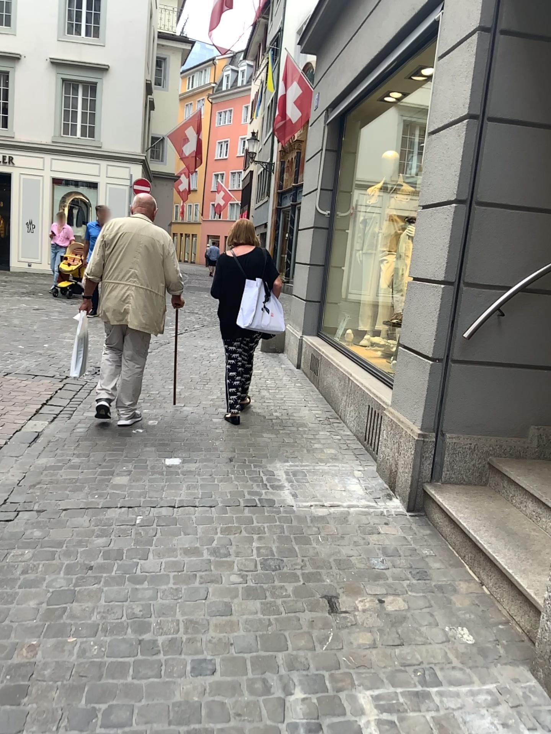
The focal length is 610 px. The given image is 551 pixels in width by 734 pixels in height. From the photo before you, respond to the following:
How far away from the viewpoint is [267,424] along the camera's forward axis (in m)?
4.68

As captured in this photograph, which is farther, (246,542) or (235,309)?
(235,309)

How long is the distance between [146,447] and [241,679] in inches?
87.5

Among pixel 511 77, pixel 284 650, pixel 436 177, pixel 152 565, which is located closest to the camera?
pixel 284 650

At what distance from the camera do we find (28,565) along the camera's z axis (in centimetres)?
254

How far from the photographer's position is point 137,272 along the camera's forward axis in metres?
4.23

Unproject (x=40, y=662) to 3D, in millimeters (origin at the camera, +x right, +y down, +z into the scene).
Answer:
(-760, 985, 1983)

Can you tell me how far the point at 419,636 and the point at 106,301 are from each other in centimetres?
299

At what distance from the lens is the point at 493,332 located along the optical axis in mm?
3189

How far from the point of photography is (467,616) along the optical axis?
2.37m

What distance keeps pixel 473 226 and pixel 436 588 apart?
1747 mm

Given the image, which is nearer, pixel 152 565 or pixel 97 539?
pixel 152 565

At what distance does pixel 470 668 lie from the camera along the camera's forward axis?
2.09m

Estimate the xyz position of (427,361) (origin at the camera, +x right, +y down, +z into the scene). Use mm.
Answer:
(830, 13, 3311)

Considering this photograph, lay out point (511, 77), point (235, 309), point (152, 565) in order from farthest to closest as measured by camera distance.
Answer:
point (235, 309) → point (511, 77) → point (152, 565)

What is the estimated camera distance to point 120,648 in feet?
6.82

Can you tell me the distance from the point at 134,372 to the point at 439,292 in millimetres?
2333

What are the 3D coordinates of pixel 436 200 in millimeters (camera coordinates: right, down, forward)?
(870, -852, 3287)

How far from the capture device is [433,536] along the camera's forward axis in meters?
3.03

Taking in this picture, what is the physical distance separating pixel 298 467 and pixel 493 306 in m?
1.53

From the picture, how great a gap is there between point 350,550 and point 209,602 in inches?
30.0

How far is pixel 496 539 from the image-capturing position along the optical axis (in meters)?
2.62

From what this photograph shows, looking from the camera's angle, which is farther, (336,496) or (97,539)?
(336,496)
